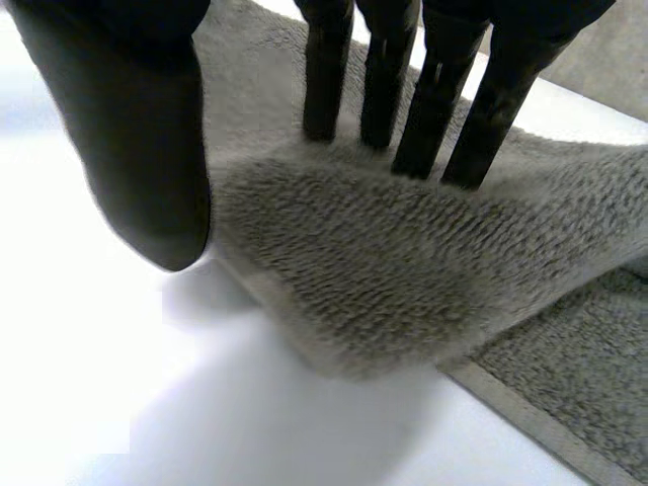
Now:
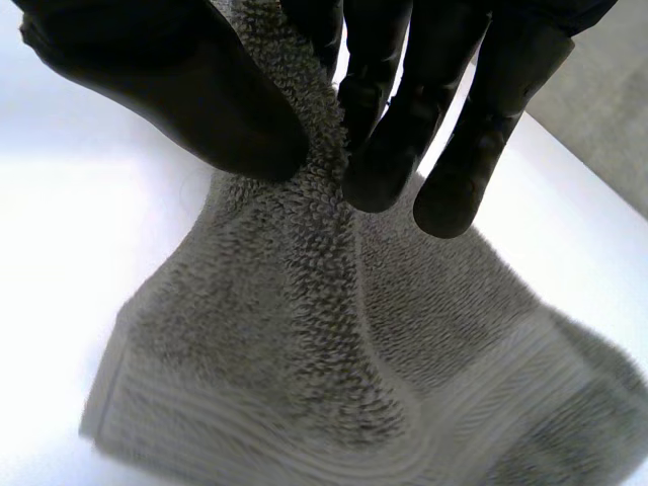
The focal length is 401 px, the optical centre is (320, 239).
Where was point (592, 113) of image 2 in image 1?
[572, 46]
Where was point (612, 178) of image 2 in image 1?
[609, 99]
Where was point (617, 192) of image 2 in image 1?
[618, 110]
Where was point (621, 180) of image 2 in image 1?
[618, 98]
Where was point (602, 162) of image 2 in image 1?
[595, 87]
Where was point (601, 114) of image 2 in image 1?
[581, 44]
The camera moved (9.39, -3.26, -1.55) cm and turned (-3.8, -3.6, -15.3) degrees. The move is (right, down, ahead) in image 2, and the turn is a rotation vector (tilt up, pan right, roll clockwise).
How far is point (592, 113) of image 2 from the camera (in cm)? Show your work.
Same point in image 1: (572, 46)
Lens distortion: small
With the camera's turn undone = (572, 46) rotated by (3.8, 3.6, 15.3) degrees = (667, 86)
Shift in x = 667 - 592 = 75 px
Pixels from centre = 667 - 320 = 347 px
Depth = (focal length * move right - pixels from centre * move ahead) / shift = (401 * 9.39 - 347 * (-1.55)) / 75 = (3765.39 - (-537.85)) / 75 = 4303.24 / 75 = 57.4 cm
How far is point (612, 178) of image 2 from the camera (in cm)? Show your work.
Same point in image 1: (609, 99)
Lens distortion: small
With the camera's turn undone = (609, 99) rotated by (3.8, 3.6, 15.3) degrees = (688, 152)
Shift in x = 688 - 612 = 76 px
Pixels from centre = 688 - 320 = 368 px
Depth = (focal length * move right - pixels from centre * move ahead) / shift = (401 * 9.39 - 368 * (-1.55)) / 76 = (3765.39 - (-570.4)) / 76 = 4335.79 / 76 = 57.0 cm
